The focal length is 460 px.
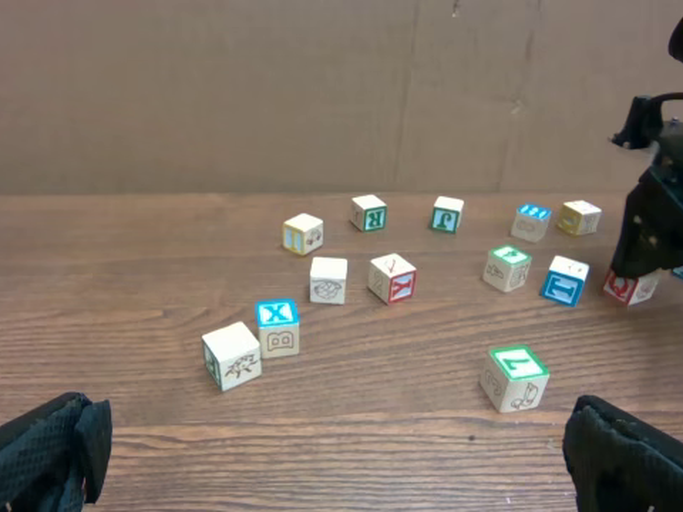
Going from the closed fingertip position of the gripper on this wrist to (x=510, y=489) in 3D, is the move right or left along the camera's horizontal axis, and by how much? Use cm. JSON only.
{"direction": "right", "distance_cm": 10.1}

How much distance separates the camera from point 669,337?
390 mm

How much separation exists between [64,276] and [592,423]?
17.96 inches

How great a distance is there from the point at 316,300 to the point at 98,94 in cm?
38.3

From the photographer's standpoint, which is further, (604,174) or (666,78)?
(604,174)

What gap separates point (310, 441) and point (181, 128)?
43.7 cm

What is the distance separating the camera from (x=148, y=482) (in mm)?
253

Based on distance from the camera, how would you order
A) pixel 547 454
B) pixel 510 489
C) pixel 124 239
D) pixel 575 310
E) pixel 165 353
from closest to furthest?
pixel 510 489 < pixel 547 454 < pixel 165 353 < pixel 575 310 < pixel 124 239

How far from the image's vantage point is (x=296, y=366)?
1.114 feet

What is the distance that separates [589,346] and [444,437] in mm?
163

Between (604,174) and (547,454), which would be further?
(604,174)

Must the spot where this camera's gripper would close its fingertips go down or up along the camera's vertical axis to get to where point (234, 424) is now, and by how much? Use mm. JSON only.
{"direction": "down", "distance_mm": 73}

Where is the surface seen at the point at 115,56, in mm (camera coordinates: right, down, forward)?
(-262, -232, 523)

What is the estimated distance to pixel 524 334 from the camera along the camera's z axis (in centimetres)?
38.6

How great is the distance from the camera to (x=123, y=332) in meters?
0.359

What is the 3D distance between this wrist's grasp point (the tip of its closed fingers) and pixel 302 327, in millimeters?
285

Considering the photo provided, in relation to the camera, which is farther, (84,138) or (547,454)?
(84,138)

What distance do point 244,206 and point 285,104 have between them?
13.6cm

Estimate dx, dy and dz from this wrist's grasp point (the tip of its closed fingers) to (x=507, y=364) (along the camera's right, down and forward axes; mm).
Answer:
(114, 38, 214)

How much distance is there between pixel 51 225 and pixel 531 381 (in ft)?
1.669

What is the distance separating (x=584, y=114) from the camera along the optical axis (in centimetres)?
60.7

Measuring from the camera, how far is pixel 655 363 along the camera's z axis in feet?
1.193

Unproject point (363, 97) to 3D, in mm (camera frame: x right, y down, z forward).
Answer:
(26, -195, 570)

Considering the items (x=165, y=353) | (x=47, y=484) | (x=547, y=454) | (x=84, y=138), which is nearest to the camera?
(x=47, y=484)

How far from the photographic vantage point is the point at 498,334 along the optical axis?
1.260 feet

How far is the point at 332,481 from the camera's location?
262mm

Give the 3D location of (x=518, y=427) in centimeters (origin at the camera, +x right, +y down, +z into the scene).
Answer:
(11.5, 11.1, 30.3)
